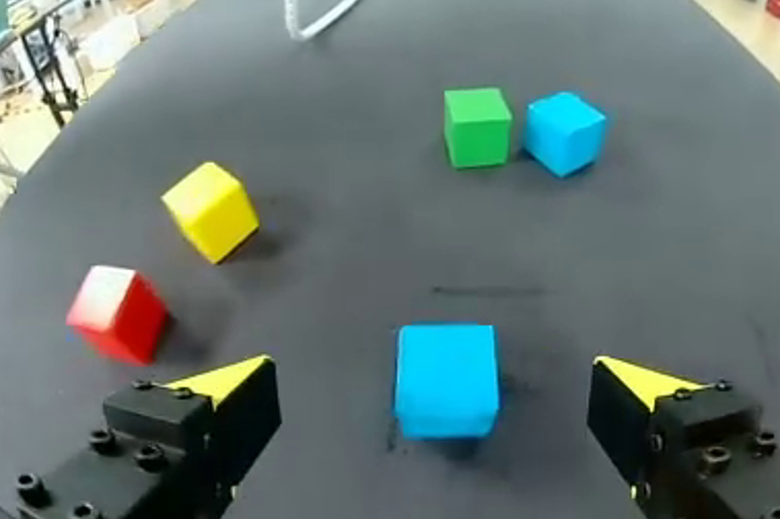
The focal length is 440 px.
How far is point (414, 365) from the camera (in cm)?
12.6
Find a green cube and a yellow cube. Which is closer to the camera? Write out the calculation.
Green cube: pixel (480, 122), depth ≈ 21.3 cm
Yellow cube: pixel (210, 206), depth ≈ 16.9 cm
Compare the depths: 16.9 < 21.3
Closer to the camera: yellow cube
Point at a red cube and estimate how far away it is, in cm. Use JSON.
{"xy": [118, 309], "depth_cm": 13.1}
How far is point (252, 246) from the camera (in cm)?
19.3
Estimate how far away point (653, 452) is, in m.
0.067
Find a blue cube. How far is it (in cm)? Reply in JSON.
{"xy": [447, 390], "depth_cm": 12.0}
